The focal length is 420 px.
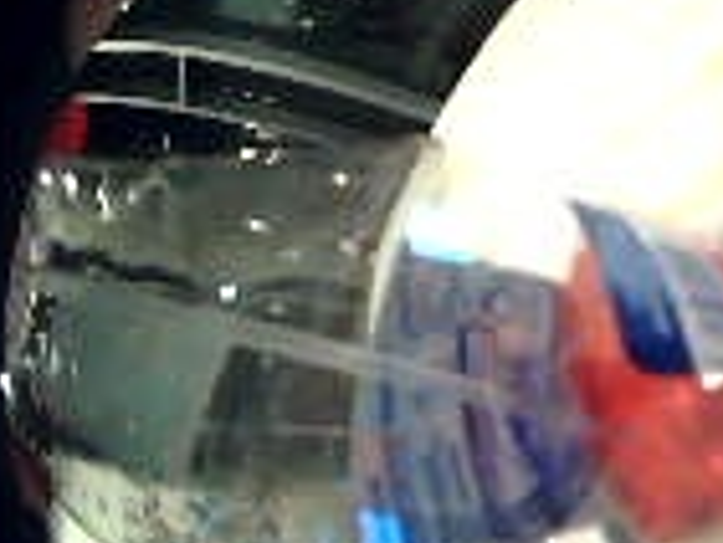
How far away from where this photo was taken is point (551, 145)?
0.988 feet

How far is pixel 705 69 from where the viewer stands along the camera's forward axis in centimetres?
14.5

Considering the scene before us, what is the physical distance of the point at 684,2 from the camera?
0.173m

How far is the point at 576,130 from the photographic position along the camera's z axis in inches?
10.39

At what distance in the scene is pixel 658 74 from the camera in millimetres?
182

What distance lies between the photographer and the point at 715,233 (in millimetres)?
122

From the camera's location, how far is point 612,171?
208mm

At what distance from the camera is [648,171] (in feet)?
0.571

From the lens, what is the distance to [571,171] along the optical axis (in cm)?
25.9
